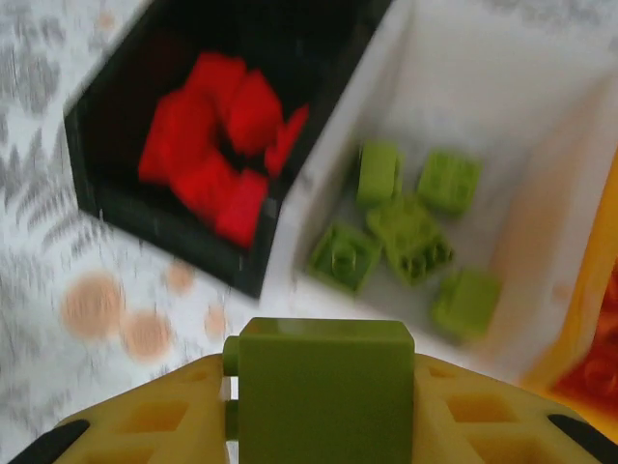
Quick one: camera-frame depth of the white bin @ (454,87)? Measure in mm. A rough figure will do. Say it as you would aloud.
two hundred forty-seven millimetres
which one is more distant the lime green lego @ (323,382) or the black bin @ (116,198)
the black bin
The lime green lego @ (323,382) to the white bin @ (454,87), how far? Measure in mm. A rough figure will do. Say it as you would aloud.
two hundred thirty millimetres
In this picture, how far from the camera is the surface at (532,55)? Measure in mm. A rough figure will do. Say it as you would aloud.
one hundred ninety-nine millimetres
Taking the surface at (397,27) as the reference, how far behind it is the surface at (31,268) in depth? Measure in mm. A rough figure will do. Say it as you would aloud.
forty-nine millimetres
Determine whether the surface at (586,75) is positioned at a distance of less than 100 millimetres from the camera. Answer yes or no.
no
